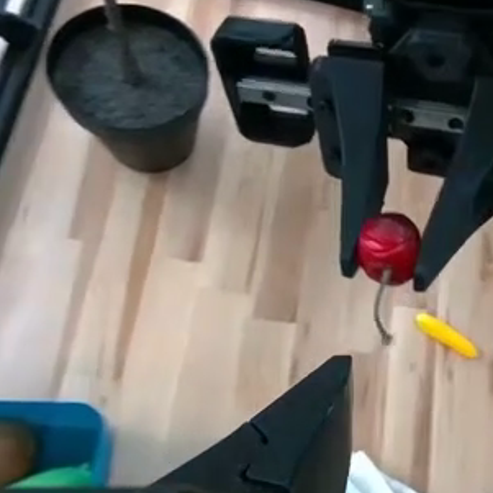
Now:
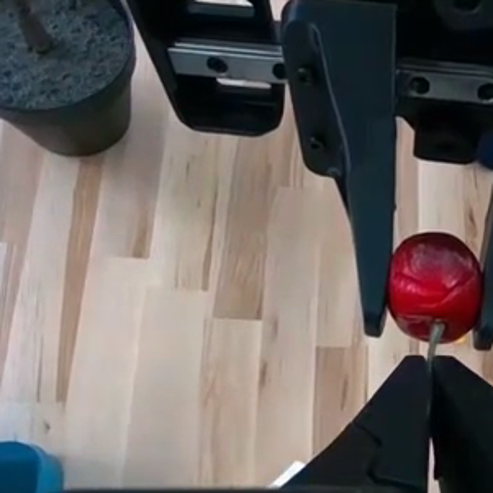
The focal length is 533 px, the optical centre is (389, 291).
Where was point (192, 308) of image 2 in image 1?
[235, 308]
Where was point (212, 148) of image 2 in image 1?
[262, 173]
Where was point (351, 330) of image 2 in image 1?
[371, 337]
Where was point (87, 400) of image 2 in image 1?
[139, 381]
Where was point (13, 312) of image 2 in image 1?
[84, 300]
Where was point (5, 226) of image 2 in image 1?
[84, 227]
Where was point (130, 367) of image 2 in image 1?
[178, 355]
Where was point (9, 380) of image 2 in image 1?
[75, 358]
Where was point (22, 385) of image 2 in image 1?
[85, 363]
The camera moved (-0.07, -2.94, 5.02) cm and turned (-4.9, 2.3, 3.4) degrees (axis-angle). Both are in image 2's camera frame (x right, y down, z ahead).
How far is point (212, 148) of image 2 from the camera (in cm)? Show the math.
In image 1: (262, 173)
Lens distortion: small
With the camera's turn undone = (262, 173) rotated by (4.9, -2.3, -3.4) degrees = (228, 131)
Disparity in y = 131 - 148 = -17 px
Pixels from centre = 131 - 291 = -160 px
Depth = (focal length * move down - pixels from centre * move ahead) / disparity = (533 * (-2.94) - (-160) * 5.02) / (-17) = (-1567.02 - (-803.2)) / (-17) = -763.82 / (-17) = 44.9 cm
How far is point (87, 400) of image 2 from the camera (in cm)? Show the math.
In image 1: (139, 381)
Lens distortion: small
With the camera's turn undone = (139, 381) rotated by (4.9, -2.3, -3.4) degrees = (120, 351)
Disparity in y = 351 - 400 = -49 px
Pixels from centre = 351 - 291 = 60 px
Depth = (focal length * move down - pixels from centre * move ahead) / disparity = (533 * (-2.94) - 60 * 5.02) / (-49) = (-1567.02 - 301.2) / (-49) = -1868.22 / (-49) = 38.1 cm
